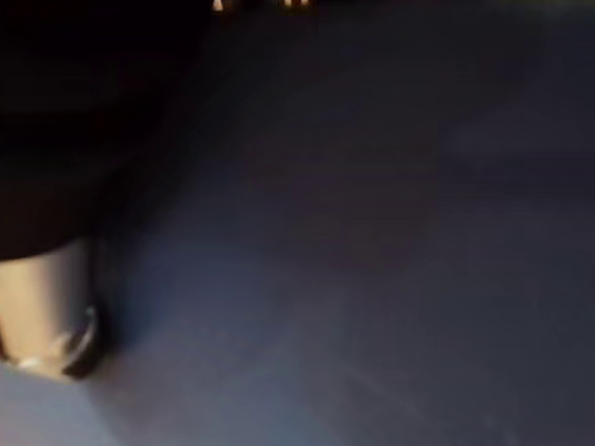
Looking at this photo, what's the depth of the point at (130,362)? About 3.6 inches.
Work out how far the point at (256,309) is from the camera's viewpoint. About 2.9 inches.
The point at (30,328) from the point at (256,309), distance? About 1.8 inches.
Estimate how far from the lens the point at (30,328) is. About 3.0 inches.
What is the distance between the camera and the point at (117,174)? About 3.0 inches.
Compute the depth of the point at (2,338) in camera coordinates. About 3.0 inches.
